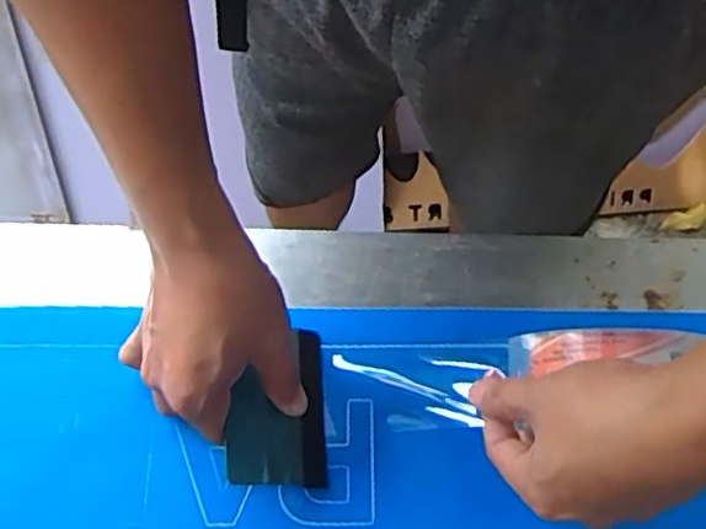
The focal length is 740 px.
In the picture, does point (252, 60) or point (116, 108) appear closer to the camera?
point (116, 108)

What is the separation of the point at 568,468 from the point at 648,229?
3.802 feet

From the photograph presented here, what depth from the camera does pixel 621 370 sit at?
12.49 inches

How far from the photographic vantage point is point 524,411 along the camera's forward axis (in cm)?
35.8

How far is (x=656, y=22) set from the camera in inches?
17.40

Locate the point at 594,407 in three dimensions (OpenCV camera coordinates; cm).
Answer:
(10.2, 6.0, 31.3)

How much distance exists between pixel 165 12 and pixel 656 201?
1200 millimetres

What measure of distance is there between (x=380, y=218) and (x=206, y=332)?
2.986 feet

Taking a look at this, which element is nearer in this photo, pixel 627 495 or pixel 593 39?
pixel 627 495

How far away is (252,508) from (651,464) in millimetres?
245

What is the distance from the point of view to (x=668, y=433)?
28.8 cm

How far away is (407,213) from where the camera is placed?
1299 millimetres

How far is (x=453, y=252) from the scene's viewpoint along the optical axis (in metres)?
0.51

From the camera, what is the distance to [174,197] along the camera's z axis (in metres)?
0.36

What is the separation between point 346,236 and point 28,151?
0.89m

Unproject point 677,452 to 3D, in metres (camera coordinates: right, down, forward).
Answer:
(0.127, 0.074, 0.292)

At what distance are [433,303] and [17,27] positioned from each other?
0.87m

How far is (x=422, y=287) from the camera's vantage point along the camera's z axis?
0.50m

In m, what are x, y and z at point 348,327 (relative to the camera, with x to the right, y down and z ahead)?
(-0.003, 0.042, 0.498)

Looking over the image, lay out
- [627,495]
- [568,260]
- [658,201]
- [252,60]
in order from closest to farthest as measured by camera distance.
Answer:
1. [627,495]
2. [568,260]
3. [252,60]
4. [658,201]

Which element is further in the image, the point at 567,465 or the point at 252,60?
the point at 252,60

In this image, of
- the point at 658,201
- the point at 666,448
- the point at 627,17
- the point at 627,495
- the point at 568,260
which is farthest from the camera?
the point at 658,201

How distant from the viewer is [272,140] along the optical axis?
0.70 m
